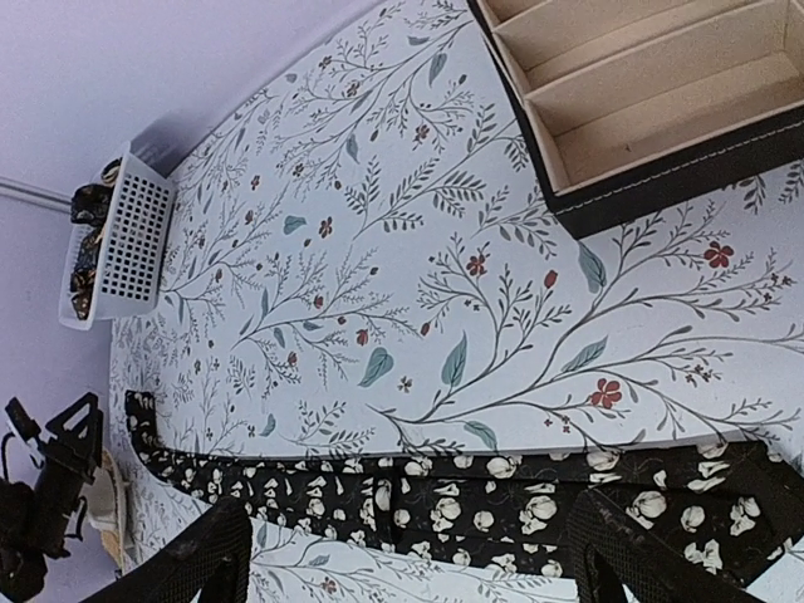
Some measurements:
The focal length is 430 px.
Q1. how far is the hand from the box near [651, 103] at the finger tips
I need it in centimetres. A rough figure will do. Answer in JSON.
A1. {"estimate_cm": 23}

